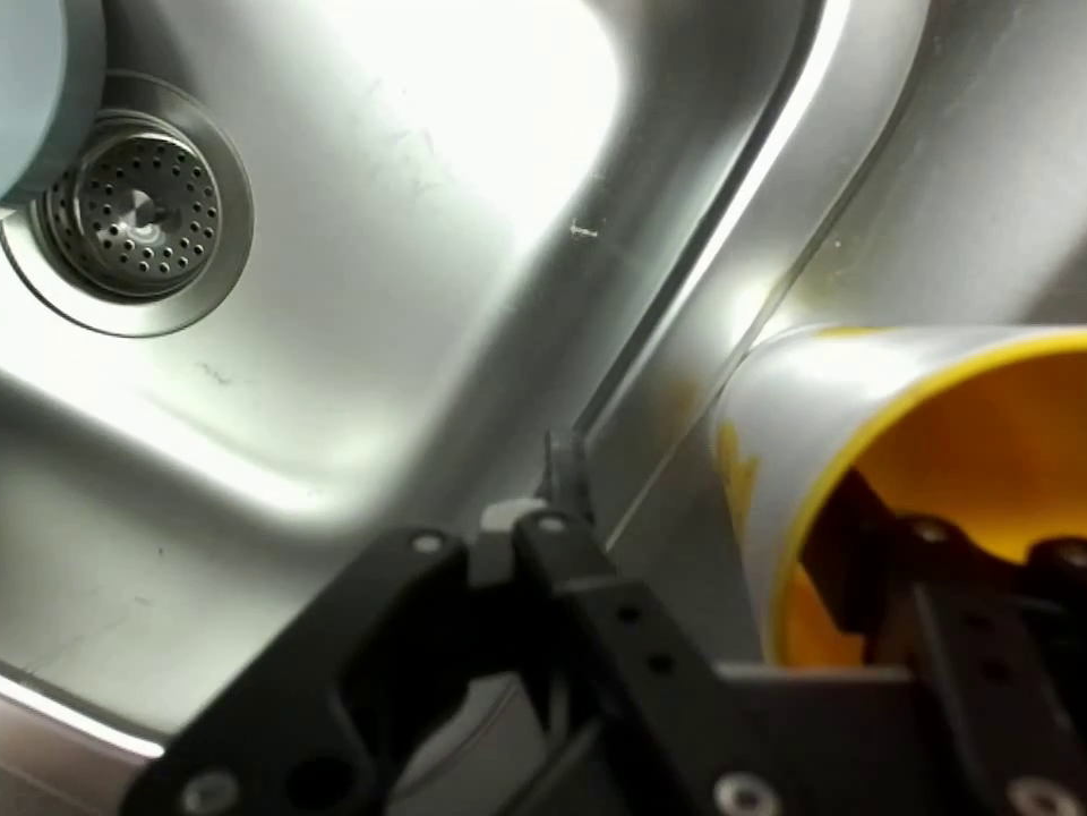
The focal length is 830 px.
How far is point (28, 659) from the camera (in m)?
0.288
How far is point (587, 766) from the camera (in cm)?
8.3
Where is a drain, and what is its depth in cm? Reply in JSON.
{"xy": [130, 241], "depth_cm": 38.8}
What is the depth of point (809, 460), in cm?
14.1
